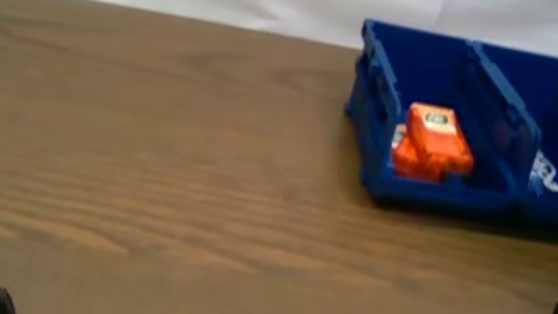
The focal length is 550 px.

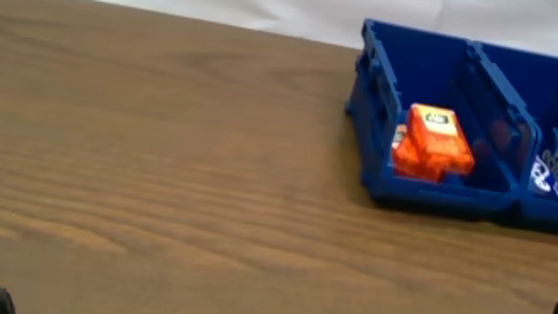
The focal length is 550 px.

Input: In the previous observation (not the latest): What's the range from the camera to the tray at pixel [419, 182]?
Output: It's roughly 0.381 m from the lens.
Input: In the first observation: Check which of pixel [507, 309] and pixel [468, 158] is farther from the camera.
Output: Pixel [468, 158] sits farther back.
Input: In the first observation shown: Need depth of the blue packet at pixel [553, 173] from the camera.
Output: Depth: 0.481 m.
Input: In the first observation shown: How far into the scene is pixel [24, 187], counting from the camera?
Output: It's roughly 0.343 m from the lens.
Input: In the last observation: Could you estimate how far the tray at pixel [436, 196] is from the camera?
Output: Somewhere near 0.385 m.
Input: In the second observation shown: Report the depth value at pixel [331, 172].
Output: Approximately 0.425 m.
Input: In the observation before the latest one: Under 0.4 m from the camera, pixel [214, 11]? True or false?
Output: false
